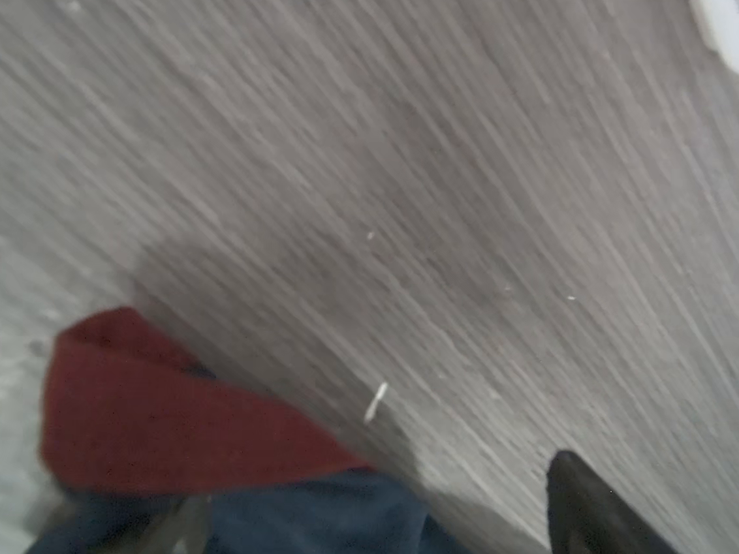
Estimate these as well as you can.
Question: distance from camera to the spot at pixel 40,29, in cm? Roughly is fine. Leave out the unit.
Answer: 7

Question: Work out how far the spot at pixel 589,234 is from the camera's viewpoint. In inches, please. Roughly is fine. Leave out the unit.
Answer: 5

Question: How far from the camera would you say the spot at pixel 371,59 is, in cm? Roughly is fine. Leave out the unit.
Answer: 10

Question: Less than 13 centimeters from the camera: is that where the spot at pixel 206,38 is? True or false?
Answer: true

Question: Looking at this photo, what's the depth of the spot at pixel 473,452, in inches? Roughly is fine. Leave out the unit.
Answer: 5

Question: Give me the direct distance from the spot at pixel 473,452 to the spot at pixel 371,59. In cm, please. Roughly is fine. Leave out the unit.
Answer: 10

